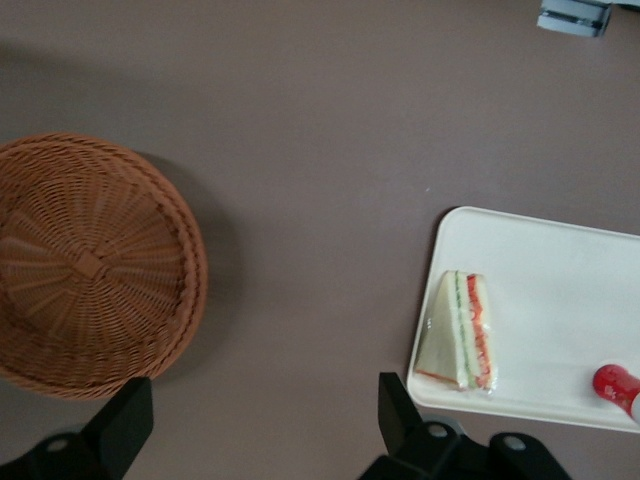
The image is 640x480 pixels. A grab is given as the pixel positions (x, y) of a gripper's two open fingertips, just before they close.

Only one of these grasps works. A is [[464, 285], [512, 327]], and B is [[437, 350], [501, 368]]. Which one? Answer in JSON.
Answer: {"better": "B", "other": "slips"}

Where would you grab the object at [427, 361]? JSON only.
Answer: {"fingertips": [[435, 390], [507, 353]]}

